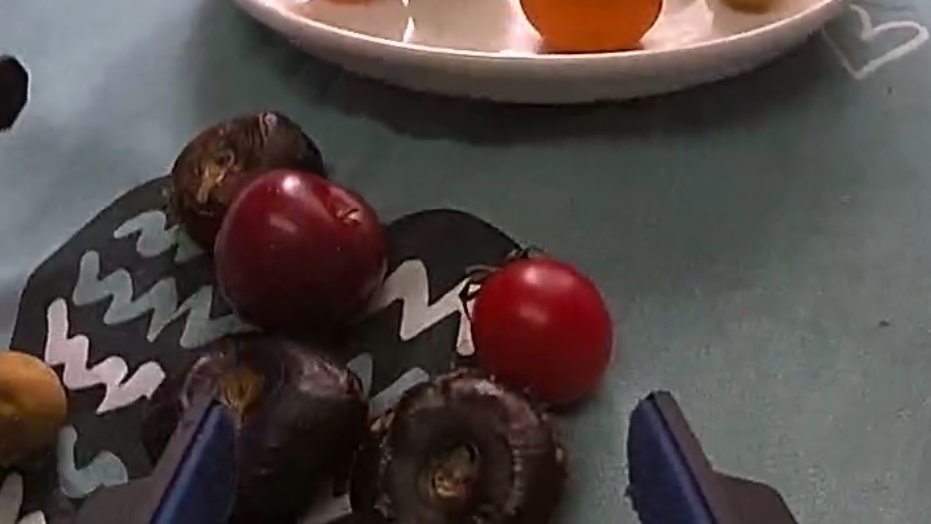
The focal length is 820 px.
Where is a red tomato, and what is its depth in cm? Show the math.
Pixel: (540, 318)
Endpoints: (477, 293), (609, 360)
Apparent size = √((609 - 477)² + (360 - 293)²) = 148 px
Physical size ≈ 3.1 cm
Distance from the camera = focal length · physical size / apparent size = 820 · 3.1 / 148 = 17.2 cm
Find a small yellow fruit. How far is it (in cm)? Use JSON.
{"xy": [11, 401], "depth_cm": 16.5}
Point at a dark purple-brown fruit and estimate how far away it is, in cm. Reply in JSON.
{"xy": [459, 478], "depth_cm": 14.6}
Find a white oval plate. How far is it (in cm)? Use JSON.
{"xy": [474, 12], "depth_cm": 27.3}
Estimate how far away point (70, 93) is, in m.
0.27
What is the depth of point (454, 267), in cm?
20.1
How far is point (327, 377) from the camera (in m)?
0.16
